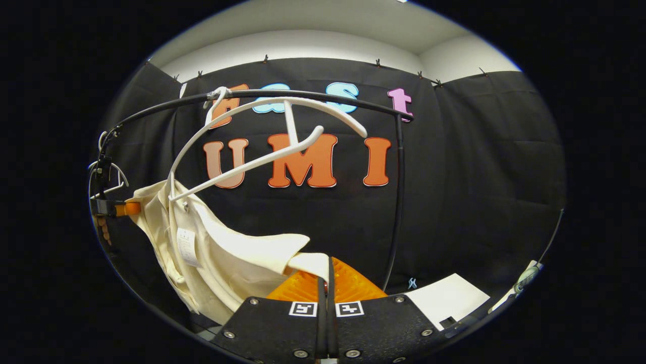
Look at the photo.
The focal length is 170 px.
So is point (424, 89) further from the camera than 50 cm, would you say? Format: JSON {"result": true}
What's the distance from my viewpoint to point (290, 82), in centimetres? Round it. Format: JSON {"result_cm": 78}
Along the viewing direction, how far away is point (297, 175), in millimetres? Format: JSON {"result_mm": 818}
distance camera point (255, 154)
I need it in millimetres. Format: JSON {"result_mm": 795}
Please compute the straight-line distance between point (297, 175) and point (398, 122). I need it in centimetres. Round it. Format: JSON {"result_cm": 59}
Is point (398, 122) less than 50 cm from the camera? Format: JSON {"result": true}
